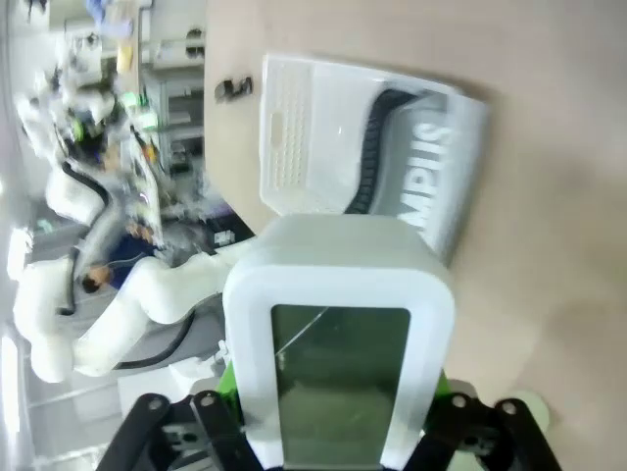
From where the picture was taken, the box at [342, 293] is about 9 cm away.
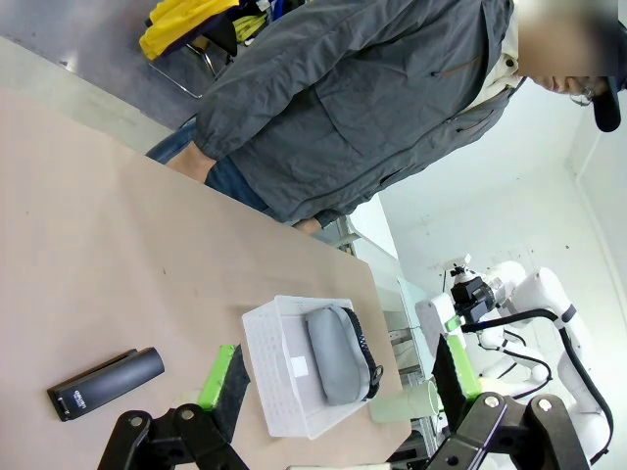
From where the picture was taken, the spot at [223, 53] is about 248 cm away.
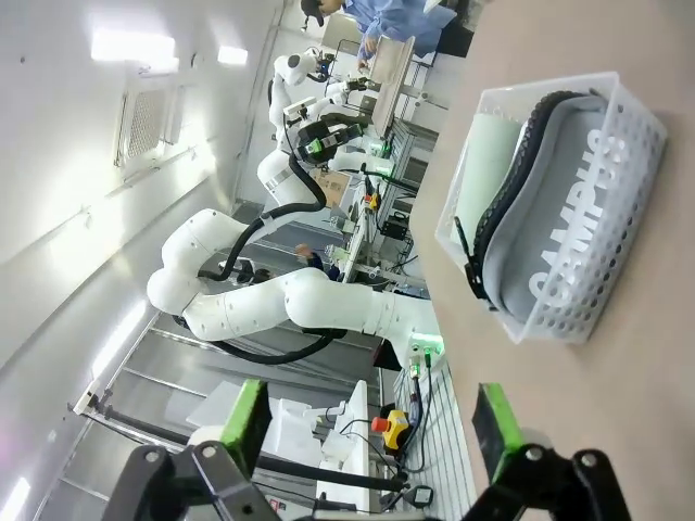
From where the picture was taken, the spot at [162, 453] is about 9 cm away.
